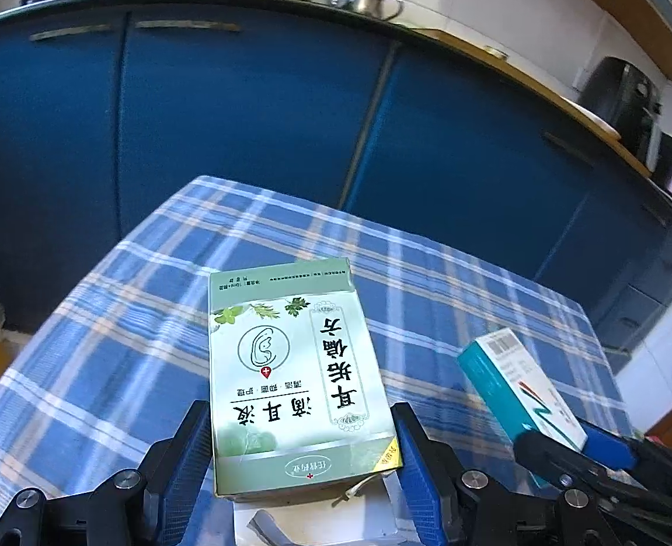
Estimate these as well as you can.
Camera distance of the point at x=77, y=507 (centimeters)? It's about 5.4 cm away.
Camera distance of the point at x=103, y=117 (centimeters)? It's about 43.6 cm away.
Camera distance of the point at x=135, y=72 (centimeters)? It's about 40.8 cm away.
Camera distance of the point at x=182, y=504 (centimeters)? It's about 7.0 cm away.
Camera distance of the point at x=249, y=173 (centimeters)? It's about 54.0 cm away.
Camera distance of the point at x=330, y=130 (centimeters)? It's about 51.3 cm away.
